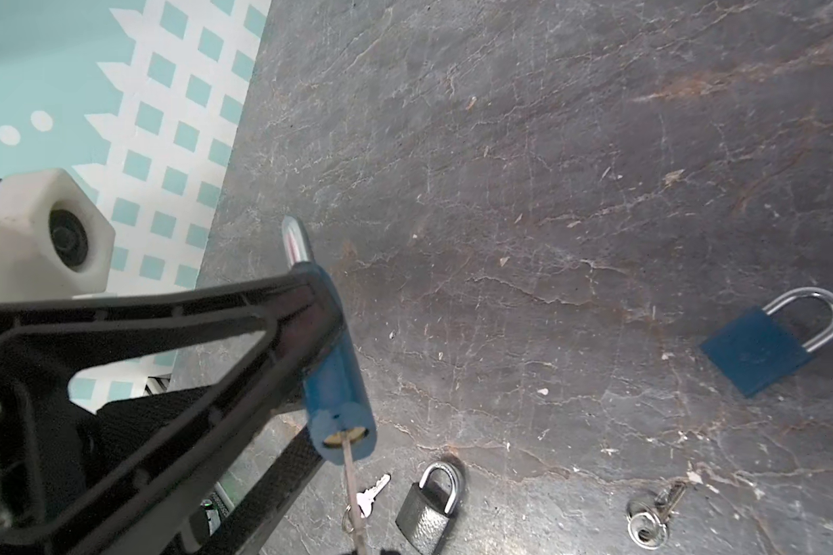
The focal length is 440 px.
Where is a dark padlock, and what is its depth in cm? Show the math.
Position in the image: (427, 519)
Edge pixels: (406, 496), (454, 518)
Span in pixels = √((454 − 406)² + (518 − 496)²) = 53 px
Physical span ≈ 3.1 cm
Distance from the camera = focal length × physical span / span in pixels = 440 × 3.1 / 53 = 25.7 cm
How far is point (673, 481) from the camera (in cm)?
18.8
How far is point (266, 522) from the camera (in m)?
0.12
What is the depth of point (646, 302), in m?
0.21
